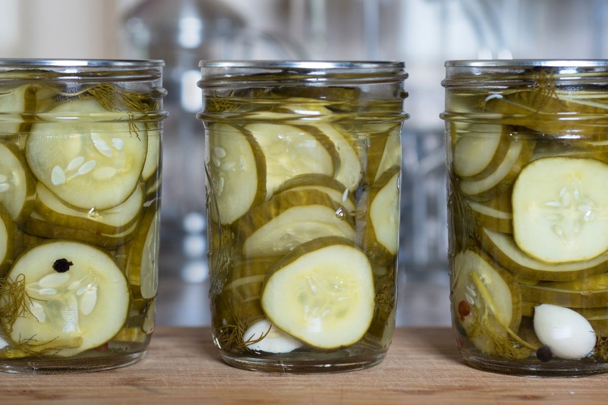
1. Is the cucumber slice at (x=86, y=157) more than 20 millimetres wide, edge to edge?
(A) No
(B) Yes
(B)
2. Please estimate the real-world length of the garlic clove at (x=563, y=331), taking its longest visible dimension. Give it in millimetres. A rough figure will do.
28 millimetres.
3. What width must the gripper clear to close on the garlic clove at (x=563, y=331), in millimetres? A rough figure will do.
18 millimetres.
